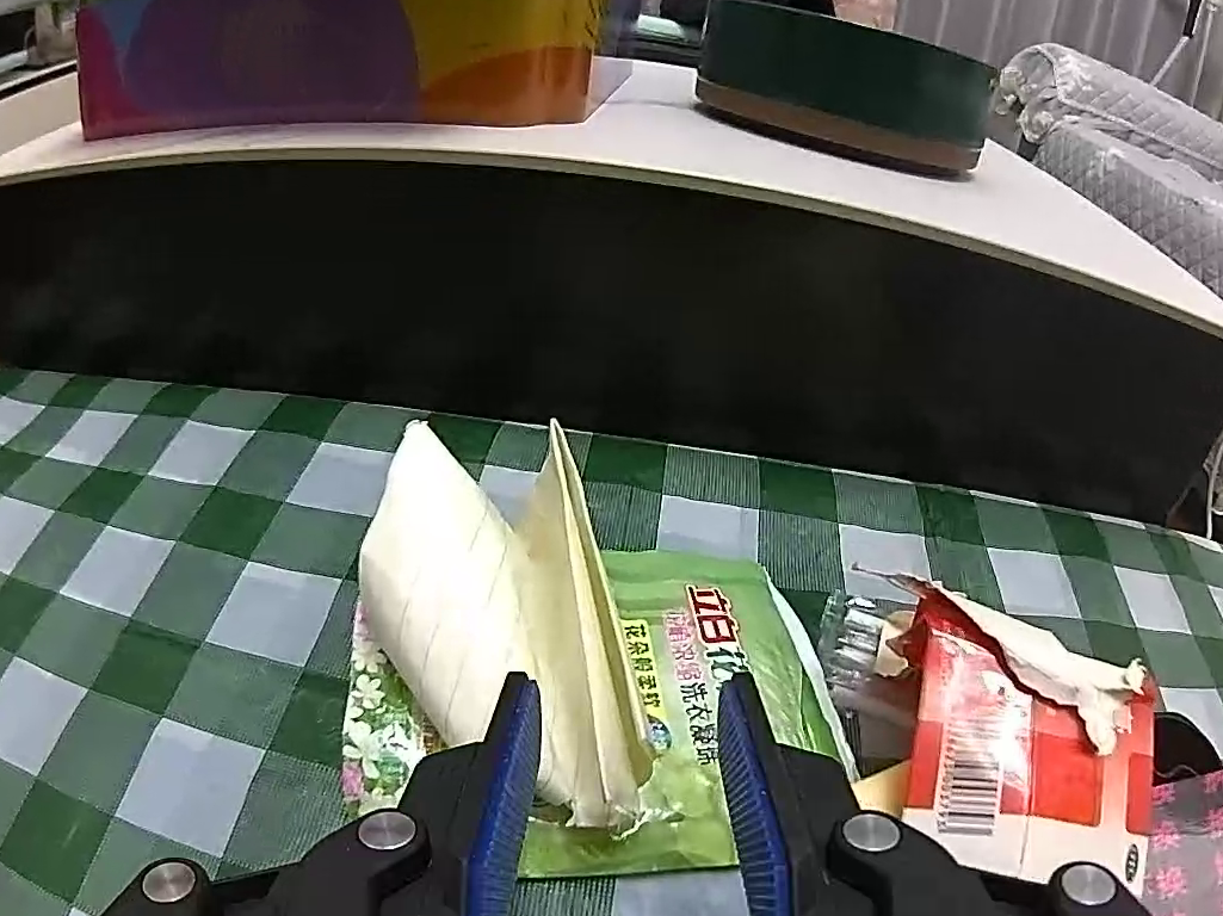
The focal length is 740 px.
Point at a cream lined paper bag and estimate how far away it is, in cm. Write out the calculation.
Pixel: (469, 600)
Opposite edges: (390, 657), (611, 596)
Size in pixels = √((611 - 390)² + (657 - 596)²) = 229 px
Actual size ≈ 4.8 cm
Distance from the camera = focal length × actual size / size in pixels = 740 × 4.8 / 229 = 15.5 cm
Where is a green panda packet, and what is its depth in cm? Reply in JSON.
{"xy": [702, 623], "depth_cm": 19.5}
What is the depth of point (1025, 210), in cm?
27.0
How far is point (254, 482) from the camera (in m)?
0.221
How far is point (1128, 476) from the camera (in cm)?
26.0
